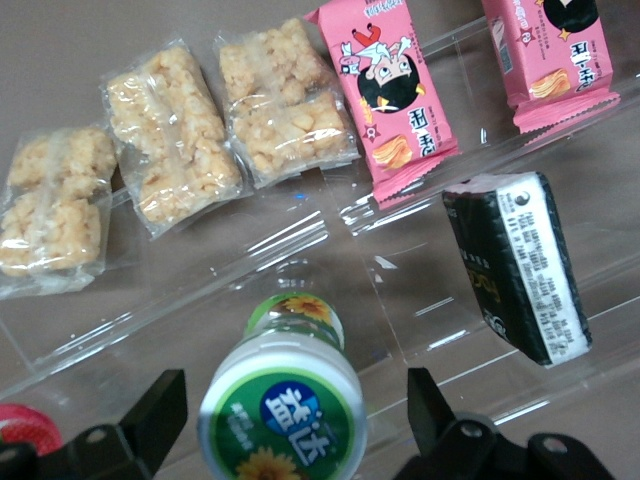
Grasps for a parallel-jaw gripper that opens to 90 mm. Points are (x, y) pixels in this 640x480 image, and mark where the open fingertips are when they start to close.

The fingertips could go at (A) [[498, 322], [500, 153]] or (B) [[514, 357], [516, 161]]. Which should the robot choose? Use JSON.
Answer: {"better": "B", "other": "finger_hits_object"}

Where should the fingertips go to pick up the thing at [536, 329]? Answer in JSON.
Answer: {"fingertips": [[428, 276], [582, 246]]}

